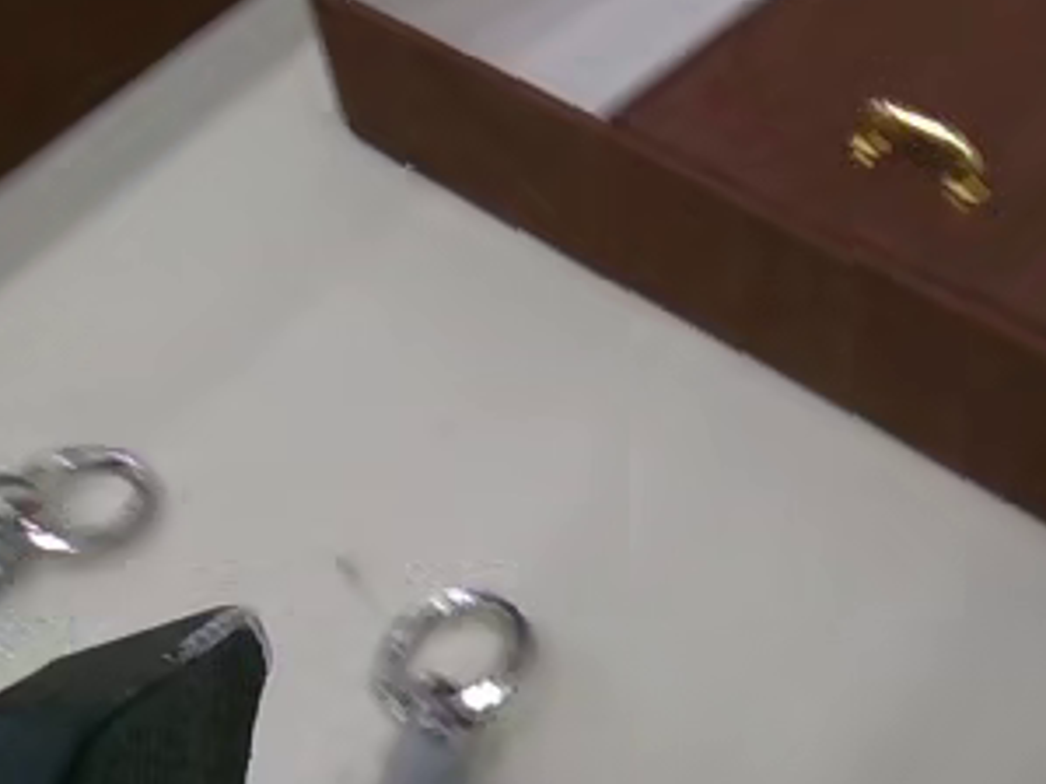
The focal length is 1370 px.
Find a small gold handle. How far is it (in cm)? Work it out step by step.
Position in the image: (890, 124)
Opposite edges: (859, 125), (985, 178)
Size in the image = √((985 − 859)² + (178 − 125)²) = 137 px
Physical size ≈ 1.9 cm
Depth = focal length × physical size / size in the image = 1370 × 1.9 / 137 = 19.0 cm
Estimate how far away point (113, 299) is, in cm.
22.3
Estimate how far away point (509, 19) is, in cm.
24.3
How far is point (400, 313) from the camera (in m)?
0.217
